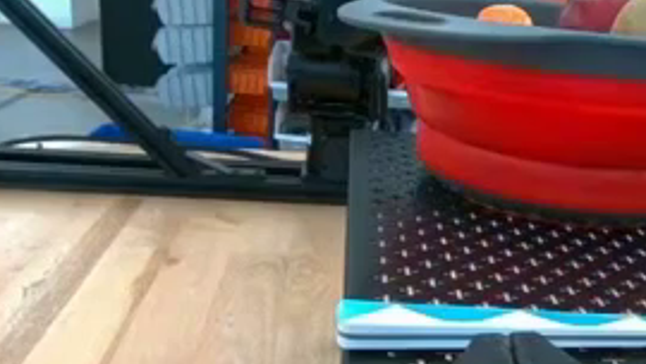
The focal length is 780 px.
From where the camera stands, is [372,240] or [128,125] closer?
[372,240]

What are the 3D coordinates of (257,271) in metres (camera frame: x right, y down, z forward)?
(-0.048, 0.069, 0.594)

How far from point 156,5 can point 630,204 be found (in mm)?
2763

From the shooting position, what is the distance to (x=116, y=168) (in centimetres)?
76.9

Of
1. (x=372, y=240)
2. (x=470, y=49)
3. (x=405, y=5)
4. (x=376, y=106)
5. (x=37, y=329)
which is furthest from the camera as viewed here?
(x=376, y=106)

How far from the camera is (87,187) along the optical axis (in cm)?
75.4

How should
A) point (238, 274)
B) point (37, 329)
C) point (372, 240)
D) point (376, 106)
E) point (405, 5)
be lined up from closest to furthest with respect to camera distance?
point (372, 240) → point (405, 5) → point (37, 329) → point (238, 274) → point (376, 106)

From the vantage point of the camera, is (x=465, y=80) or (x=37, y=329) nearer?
(x=465, y=80)

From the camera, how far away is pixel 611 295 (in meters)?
0.254

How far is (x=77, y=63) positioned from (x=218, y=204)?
0.172 meters

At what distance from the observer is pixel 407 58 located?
0.305m

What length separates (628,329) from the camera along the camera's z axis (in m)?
0.216

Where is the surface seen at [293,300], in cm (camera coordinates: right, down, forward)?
(-1.9, 8.4, 54.7)

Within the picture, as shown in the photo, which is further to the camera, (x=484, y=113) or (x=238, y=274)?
(x=238, y=274)

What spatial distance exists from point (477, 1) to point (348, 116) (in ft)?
0.982

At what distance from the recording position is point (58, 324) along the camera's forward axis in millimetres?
507

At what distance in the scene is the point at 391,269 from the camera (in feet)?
0.897

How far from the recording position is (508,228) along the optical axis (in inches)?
12.53

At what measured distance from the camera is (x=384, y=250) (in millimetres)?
290

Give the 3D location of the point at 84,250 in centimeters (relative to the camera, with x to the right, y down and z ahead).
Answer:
(-18.1, 5.4, 62.3)

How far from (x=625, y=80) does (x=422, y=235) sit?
0.099 meters

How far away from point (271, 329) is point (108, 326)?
10.1 cm

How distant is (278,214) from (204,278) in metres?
0.156
